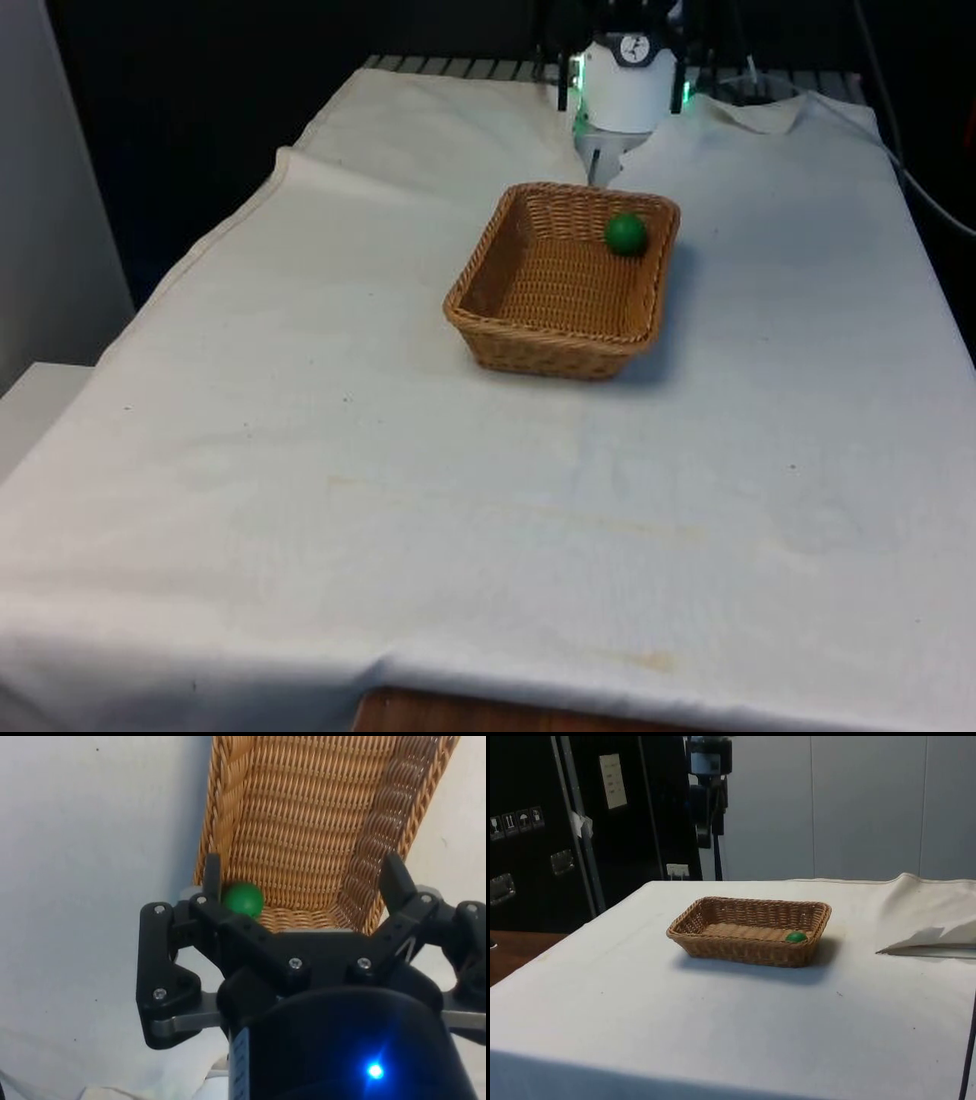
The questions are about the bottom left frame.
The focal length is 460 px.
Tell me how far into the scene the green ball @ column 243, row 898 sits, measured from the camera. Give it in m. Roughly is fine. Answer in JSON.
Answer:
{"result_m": 0.47}
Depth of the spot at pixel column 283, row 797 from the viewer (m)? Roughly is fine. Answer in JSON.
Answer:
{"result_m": 0.44}
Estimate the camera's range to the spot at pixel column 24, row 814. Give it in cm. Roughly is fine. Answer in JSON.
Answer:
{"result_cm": 46}
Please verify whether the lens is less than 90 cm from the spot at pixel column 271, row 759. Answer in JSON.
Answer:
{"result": true}
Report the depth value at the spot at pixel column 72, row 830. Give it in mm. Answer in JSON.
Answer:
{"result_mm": 471}
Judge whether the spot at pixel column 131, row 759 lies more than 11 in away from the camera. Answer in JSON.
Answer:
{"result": true}
